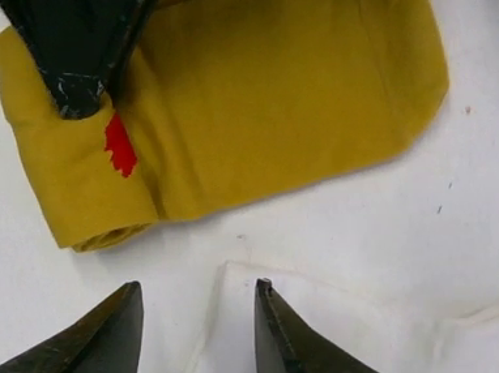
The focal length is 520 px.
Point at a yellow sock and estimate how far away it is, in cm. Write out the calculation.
Location: (286, 72)
Edge pixels: (19, 150), (433, 21)
Apparent size = sqrt((433 - 19)**2 + (150 - 21)**2) = 434 px
Physical size ~ 16.1 cm
Distance from the camera = focal length * physical size / apparent size = 520 * 16.1 / 434 = 19.3 cm
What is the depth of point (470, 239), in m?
0.206
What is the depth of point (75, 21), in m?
0.155
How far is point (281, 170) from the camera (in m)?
0.204
